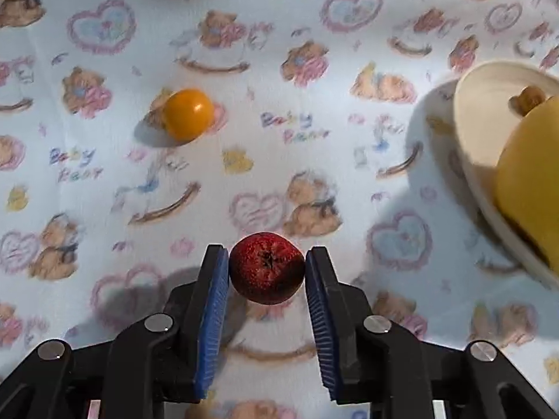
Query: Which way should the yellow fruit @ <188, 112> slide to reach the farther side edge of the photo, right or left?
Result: right
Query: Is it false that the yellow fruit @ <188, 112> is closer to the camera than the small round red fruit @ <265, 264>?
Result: yes
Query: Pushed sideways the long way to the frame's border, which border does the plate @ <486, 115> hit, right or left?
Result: left
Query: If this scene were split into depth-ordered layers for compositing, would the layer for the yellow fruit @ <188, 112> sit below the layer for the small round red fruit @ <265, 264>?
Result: yes
